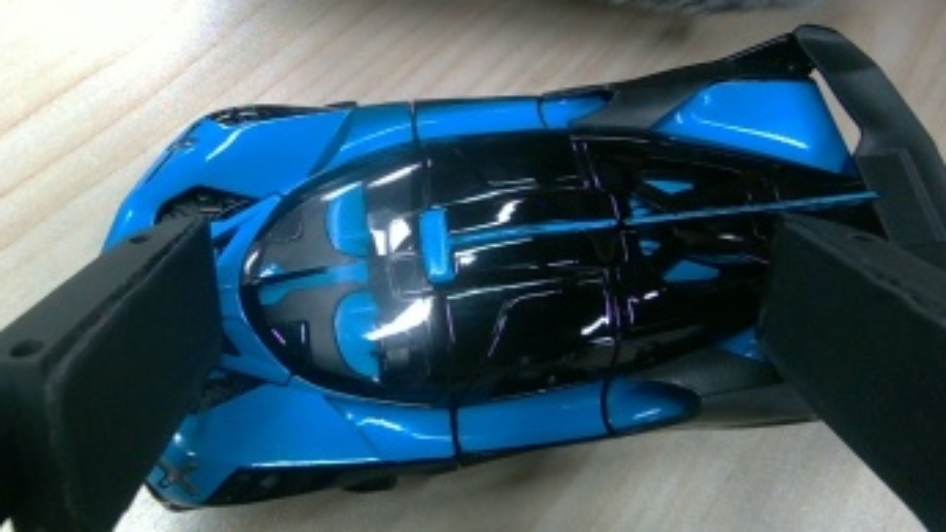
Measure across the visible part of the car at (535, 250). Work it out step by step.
Actual span ≈ 6.2 cm
Edges: (513, 96), (562, 441)
Apparent span = √((562 − 513)² + (441 − 96)²) = 348 px
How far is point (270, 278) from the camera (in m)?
0.10
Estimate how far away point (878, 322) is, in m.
0.07
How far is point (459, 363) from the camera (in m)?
0.09
